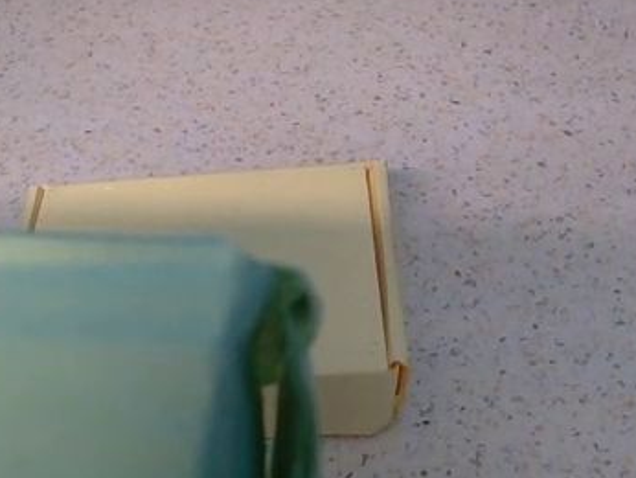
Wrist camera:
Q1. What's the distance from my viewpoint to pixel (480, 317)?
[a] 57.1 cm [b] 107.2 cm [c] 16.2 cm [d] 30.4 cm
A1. [d]

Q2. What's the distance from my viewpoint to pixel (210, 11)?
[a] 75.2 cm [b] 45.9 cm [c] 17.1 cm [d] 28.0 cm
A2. [b]

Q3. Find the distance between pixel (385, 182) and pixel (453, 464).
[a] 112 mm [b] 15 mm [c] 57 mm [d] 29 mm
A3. [a]

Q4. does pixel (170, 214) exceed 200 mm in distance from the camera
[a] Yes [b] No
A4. [a]

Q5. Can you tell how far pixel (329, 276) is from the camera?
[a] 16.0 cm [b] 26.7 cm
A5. [b]

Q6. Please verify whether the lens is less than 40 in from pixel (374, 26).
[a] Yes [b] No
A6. [a]

